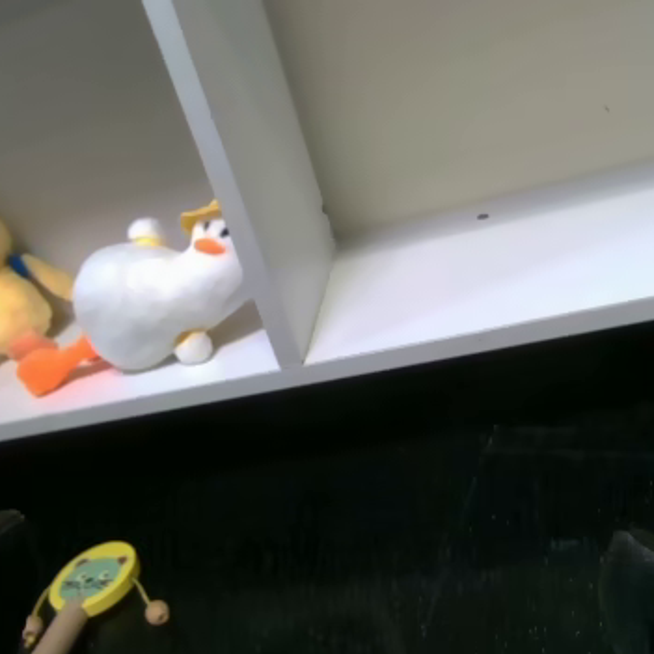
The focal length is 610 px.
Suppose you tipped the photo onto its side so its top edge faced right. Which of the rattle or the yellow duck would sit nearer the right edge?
The yellow duck

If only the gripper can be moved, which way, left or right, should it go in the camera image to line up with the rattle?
Left

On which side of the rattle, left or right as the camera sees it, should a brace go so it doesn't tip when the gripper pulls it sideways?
Right

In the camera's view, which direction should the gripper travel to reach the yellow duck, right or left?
Left

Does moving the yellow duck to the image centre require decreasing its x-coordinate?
No

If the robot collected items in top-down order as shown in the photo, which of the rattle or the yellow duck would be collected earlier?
The yellow duck

